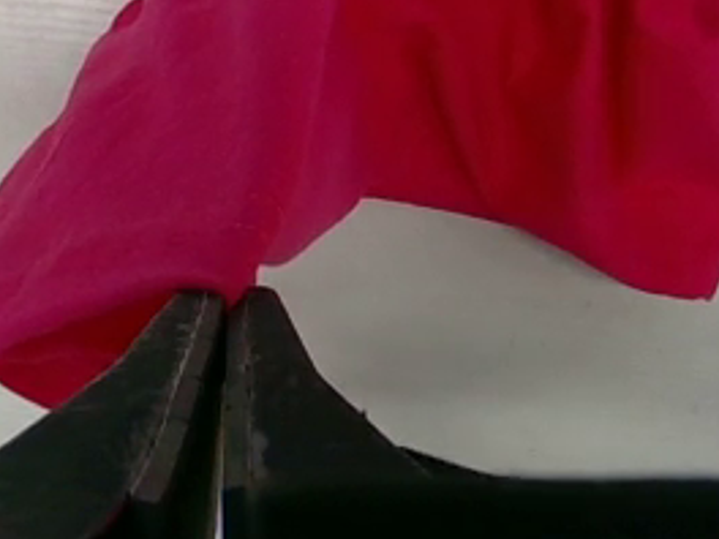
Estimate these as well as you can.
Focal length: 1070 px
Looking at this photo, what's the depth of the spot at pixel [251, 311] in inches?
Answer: 5.0 in.
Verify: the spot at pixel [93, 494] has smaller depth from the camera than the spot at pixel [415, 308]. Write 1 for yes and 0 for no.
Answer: 1
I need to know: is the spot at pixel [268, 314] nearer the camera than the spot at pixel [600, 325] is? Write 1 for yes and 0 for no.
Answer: 1
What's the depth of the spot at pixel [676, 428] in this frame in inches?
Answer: 20.9 in.
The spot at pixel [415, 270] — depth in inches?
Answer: 19.2 in.
